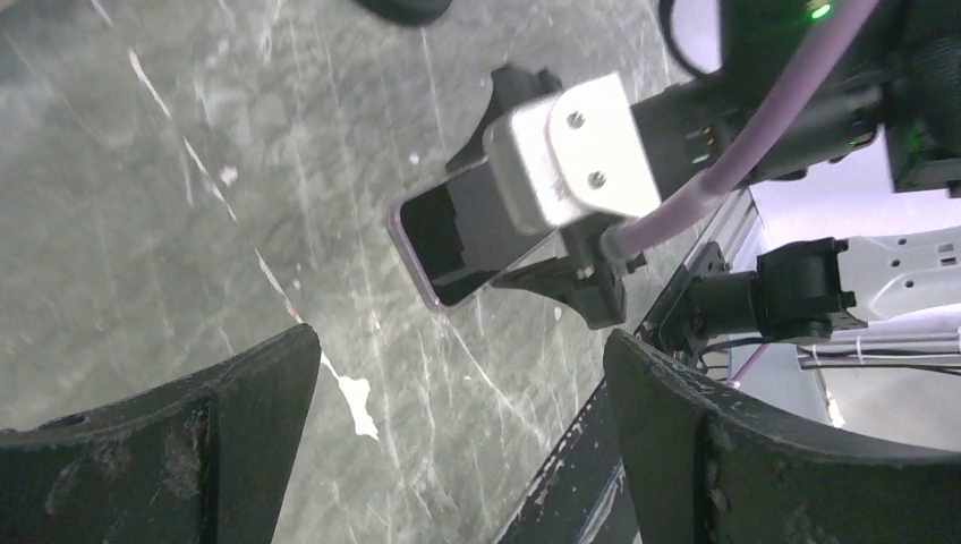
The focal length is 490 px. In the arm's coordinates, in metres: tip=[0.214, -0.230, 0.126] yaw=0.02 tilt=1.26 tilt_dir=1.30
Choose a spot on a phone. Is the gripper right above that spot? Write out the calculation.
Phone: pixel (458, 240)
Going straight down, the gripper lands at: (296, 356)
Error right in the picture ≈ 0.095 m
Error up in the picture ≈ 0.079 m
Picture right, in the arm's axes = (cos(yaw), sin(yaw)) = (cos(0.02), sin(0.02)) = (1.000, 0.020)
Picture up, in the arm's axes = (-sin(yaw), cos(yaw)) = (-0.020, 1.000)
Move = error right · picture right + error up · picture up = 0.095 · (1.000, 0.020) + 0.079 · (-0.020, 1.000) = (0.093, 0.081) m
Goal = tip + move = (0.214, -0.230) + (0.093, 0.081) = (0.307, -0.149) m
Length of the move = √(0.093² + 0.081²) = 0.123 m
Lined up (within 0.02 m)? 0.123 ≥ 0.02, so no
